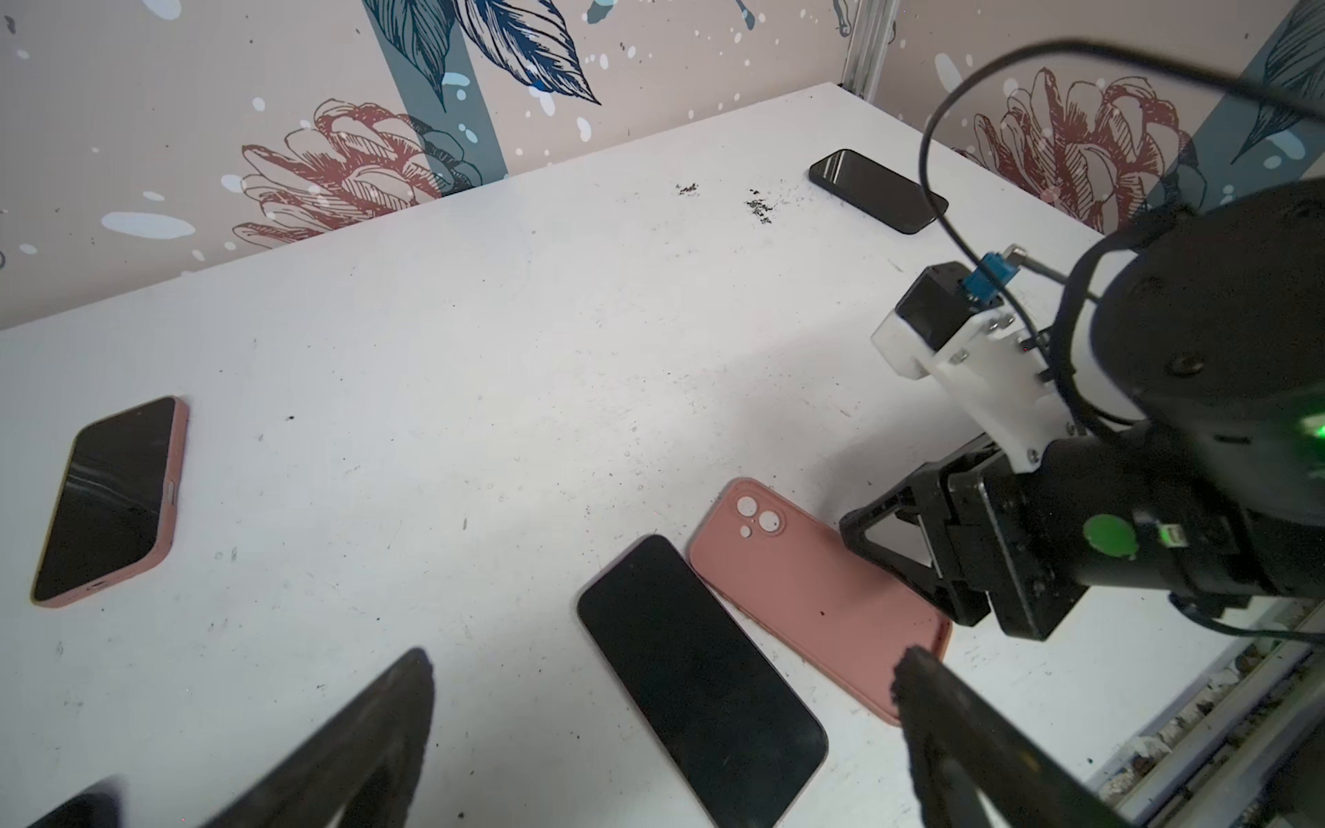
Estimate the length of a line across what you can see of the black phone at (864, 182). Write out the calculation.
True span ~ 14.8 cm
Edges: (822, 159), (932, 221)
Span in pixels = sqrt((932 - 822)**2 + (221 - 159)**2) = 126 px
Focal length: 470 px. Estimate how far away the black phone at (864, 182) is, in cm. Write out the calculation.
Depth = focal length * true span / span in pixels = 470 * 14.8 / 126 = 55.2 cm
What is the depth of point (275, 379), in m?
0.41
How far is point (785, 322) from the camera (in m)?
0.43
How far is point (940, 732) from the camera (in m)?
0.08
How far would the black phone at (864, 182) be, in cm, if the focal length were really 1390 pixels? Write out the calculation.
Depth = focal length * true span / span in pixels = 1390 * 14.8 / 126 = 163.3 cm
